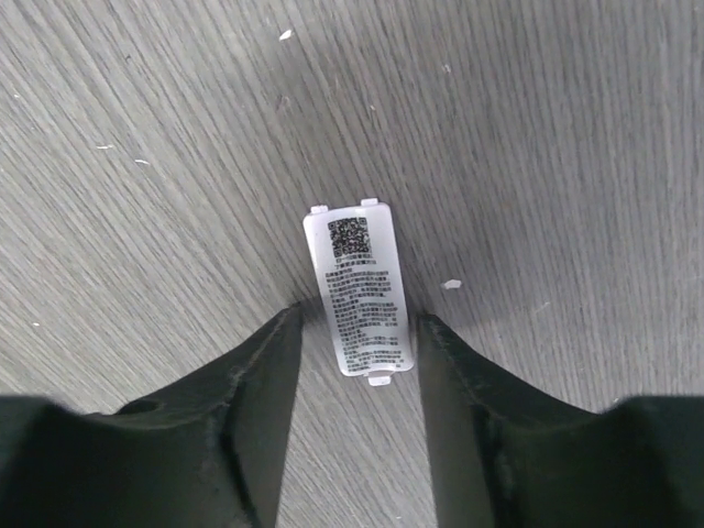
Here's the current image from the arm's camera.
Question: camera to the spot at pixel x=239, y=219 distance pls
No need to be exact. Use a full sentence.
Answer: The spot at pixel x=239, y=219 lies at roughly 0.13 metres from the camera.

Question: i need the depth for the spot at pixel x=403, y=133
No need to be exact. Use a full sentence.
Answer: Looking through the camera, the spot at pixel x=403, y=133 is about 0.12 metres away.

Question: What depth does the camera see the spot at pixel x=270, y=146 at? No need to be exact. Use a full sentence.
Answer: The spot at pixel x=270, y=146 is at a depth of 0.12 metres.

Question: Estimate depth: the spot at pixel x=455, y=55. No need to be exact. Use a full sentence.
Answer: Looking through the camera, the spot at pixel x=455, y=55 is about 0.11 metres away.

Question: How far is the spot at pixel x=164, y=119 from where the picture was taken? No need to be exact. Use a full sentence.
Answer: The photo places the spot at pixel x=164, y=119 at a depth of 0.12 metres.

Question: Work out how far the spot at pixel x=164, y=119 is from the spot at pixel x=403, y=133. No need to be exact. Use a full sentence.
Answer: The segment joining the spot at pixel x=164, y=119 and the spot at pixel x=403, y=133 has a length of 0.06 metres.

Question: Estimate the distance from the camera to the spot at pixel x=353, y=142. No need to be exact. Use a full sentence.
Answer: By my estimate, the spot at pixel x=353, y=142 is 0.12 metres from the camera.

